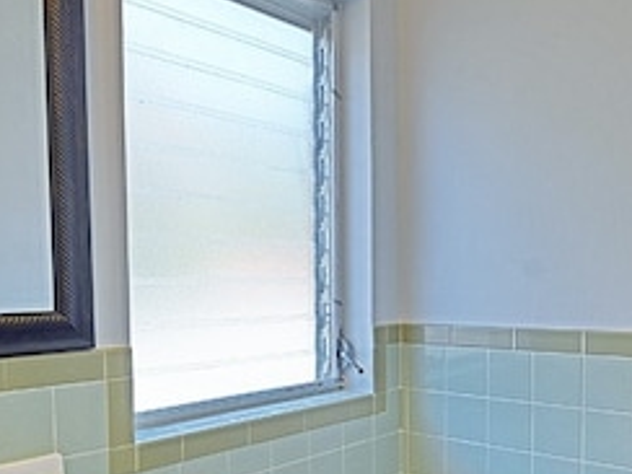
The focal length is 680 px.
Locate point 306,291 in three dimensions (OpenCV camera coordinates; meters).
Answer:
(-0.02, 0.15, 1.71)

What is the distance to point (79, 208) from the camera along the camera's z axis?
1.13 metres

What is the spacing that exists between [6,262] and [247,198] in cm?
64

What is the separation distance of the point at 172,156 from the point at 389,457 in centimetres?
91

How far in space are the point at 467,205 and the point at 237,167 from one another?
1.80 feet

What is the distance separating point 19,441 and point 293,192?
0.89 metres

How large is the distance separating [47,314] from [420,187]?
974 millimetres

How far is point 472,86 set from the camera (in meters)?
1.65

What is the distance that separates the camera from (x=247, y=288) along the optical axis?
1.58 metres

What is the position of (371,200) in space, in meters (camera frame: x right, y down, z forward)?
(0.14, -0.08, 1.70)

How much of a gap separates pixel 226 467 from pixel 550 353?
2.46 ft

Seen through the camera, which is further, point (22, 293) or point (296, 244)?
point (296, 244)

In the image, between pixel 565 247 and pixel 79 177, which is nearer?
pixel 79 177

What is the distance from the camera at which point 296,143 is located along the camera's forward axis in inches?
67.9

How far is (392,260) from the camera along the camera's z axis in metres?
1.75

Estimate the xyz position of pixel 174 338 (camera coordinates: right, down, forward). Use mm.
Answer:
(-291, 218, 1415)

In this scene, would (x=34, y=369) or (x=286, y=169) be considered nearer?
(x=34, y=369)

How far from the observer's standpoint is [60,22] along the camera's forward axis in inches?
44.8

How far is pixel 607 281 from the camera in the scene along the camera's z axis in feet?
4.63

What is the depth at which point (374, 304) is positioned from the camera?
1.69m

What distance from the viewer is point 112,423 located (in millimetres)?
1139
